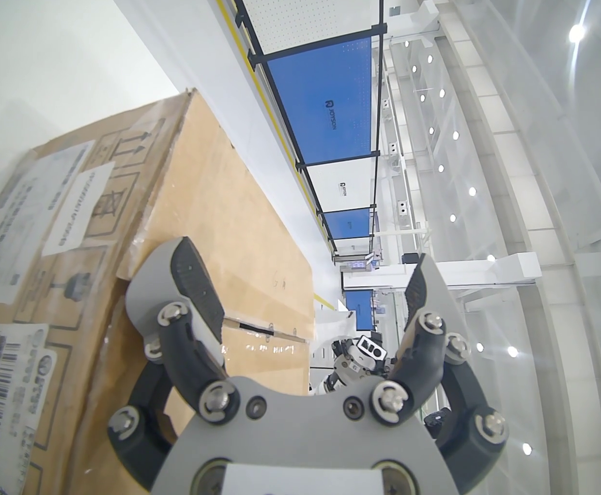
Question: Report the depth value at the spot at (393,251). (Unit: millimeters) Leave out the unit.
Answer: 6044

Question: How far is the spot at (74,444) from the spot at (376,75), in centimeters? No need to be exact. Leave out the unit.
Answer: 281

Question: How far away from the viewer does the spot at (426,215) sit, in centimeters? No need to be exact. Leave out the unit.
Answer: 594

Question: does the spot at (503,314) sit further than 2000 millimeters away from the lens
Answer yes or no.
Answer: yes

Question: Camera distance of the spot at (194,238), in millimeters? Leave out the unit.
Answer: 123

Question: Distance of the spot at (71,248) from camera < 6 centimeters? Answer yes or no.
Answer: no

